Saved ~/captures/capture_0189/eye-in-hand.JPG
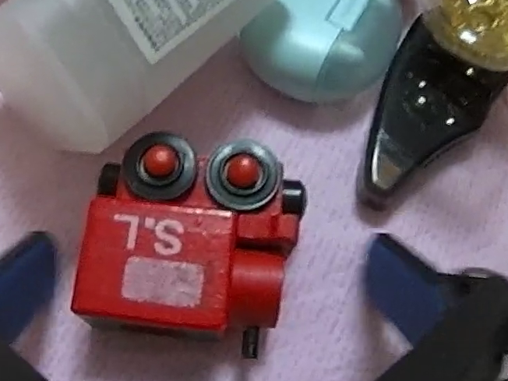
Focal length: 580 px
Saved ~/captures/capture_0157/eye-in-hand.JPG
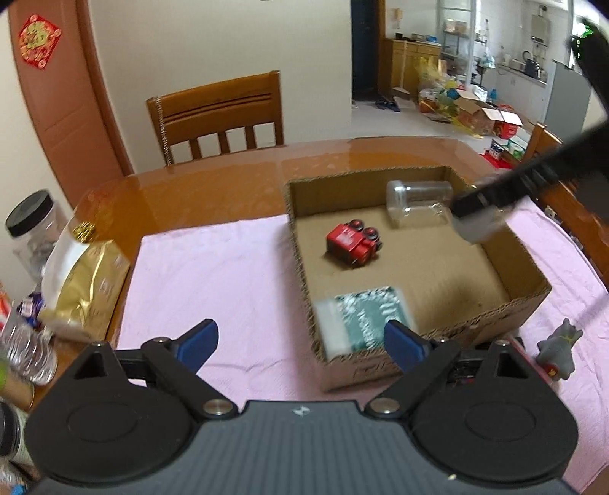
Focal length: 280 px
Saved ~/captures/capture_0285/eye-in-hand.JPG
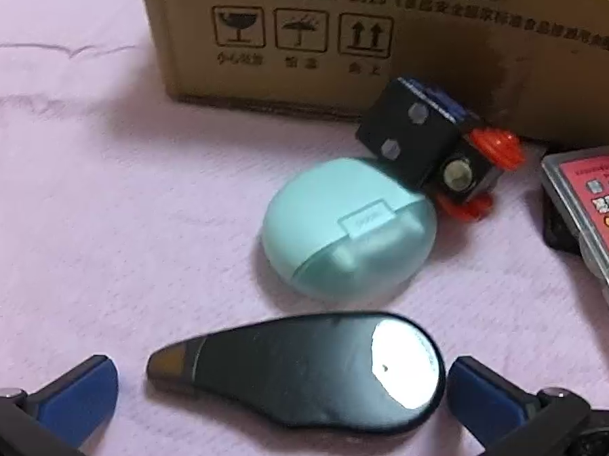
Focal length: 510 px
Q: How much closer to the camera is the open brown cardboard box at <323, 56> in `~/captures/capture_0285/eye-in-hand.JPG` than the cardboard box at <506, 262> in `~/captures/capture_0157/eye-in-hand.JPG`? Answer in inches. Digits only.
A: 3.5
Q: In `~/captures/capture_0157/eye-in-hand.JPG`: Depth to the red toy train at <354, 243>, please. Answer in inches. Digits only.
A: 12.4
